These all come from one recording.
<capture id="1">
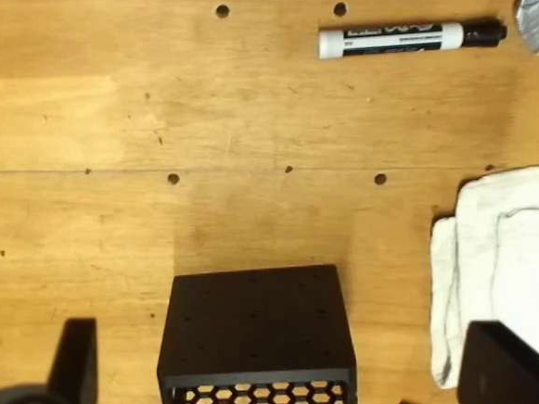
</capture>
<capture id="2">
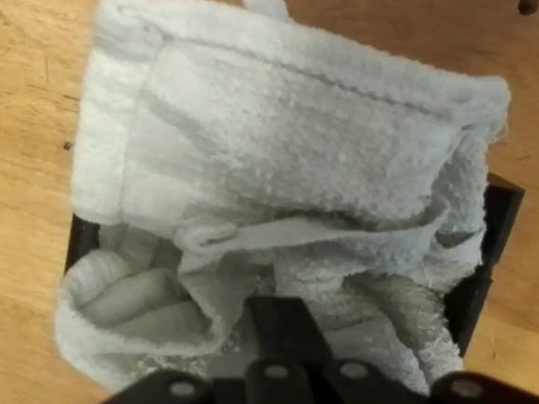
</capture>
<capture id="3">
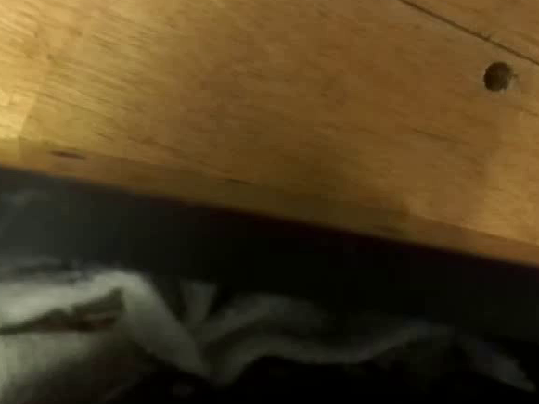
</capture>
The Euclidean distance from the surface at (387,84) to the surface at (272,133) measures 40 mm.
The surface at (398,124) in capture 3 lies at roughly 231 mm from the camera.
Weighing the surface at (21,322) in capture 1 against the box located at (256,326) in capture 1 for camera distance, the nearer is the box located at (256,326) in capture 1.
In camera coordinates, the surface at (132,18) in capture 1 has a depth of 488 mm.
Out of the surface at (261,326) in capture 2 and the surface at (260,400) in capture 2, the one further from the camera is the surface at (261,326) in capture 2.
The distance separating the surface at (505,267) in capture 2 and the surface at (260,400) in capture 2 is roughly 278 mm.
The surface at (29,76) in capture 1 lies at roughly 503 mm from the camera.
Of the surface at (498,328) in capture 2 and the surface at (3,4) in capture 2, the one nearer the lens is the surface at (3,4) in capture 2.
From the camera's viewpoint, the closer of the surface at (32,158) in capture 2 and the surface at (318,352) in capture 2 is the surface at (318,352) in capture 2.
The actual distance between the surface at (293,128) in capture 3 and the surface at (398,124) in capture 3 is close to 34 mm.
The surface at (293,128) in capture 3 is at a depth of 222 mm.
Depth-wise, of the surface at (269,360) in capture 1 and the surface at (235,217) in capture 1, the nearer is the surface at (269,360) in capture 1.
